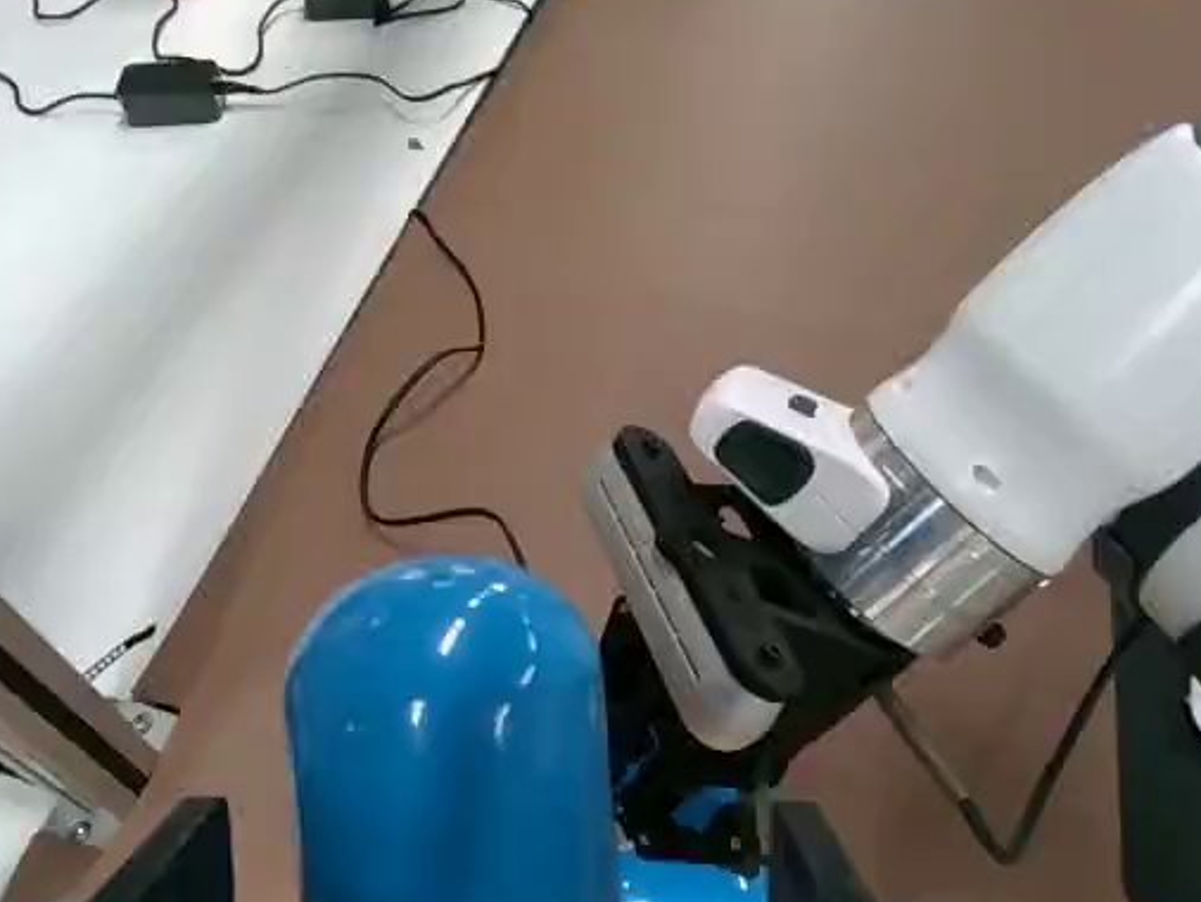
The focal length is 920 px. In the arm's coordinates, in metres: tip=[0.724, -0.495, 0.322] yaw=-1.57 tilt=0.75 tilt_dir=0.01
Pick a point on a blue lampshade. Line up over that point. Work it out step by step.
Blue lampshade: pixel (456, 765)
Spot straight below the gripper: (506, 814)
Offset right in the picture: about -0.006 m
Offset up in the picture: about -0.001 m
Picture right, in the arm's axes = (cos(yaw), sin(yaw)) = (cos(-1.57), sin(-1.57)) = (0.001, -1.000)
Picture up, in the arm's axes = (-sin(yaw), cos(yaw)) = (1.000, 0.001)
Move = offset right * picture right + offset up * picture up = -0.006 * (0.001, -1.000) + (-0.001) * (1.000, 0.001) = (-0.001, 0.006) m
New position = tip + move = (0.724, -0.495) + (-0.001, 0.006) = (0.723, -0.489) m
Distance to move = sqrt((-0.001)^2 + 0.006^2) = 0.006 m
Already lined up (within 0.02 m)? 0.006 < 0.02, so yes
